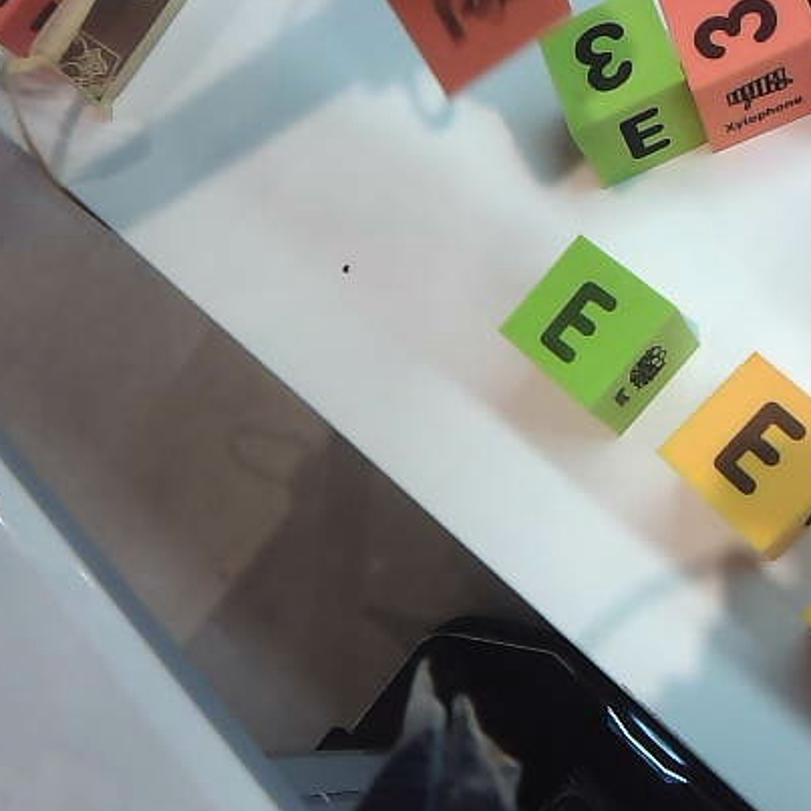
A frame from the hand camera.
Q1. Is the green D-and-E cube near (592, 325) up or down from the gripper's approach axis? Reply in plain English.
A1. To aim directly at the green D-and-E cube near (592, 325), the end effector must shift, in its own frame, down.

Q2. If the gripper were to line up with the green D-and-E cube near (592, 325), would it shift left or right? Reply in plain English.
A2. Relative to the gripper, the green D-and-E cube near (592, 325) is on the right.

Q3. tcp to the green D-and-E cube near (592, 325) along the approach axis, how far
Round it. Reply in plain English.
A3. Moving straight along its axis, the tool tip reaches the level of the green D-and-E cube near (592, 325) after 24 centimetres.

